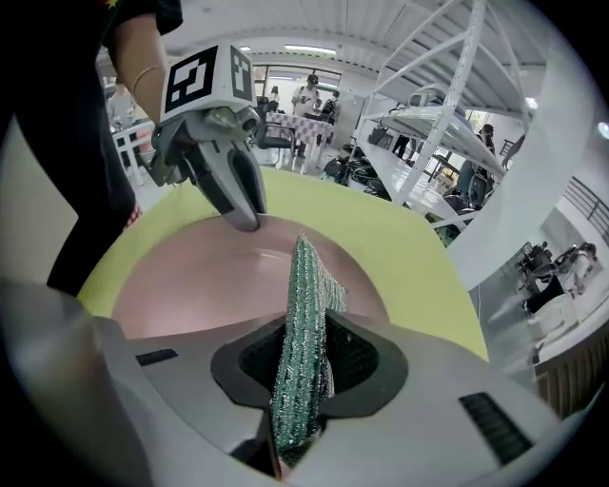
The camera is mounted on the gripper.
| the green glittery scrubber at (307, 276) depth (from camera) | 0.10 m |
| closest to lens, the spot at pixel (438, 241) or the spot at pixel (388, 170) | The spot at pixel (438, 241) |
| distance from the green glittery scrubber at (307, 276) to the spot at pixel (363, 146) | 1.92 m |
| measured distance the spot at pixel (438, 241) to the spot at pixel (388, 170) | 0.84 m |
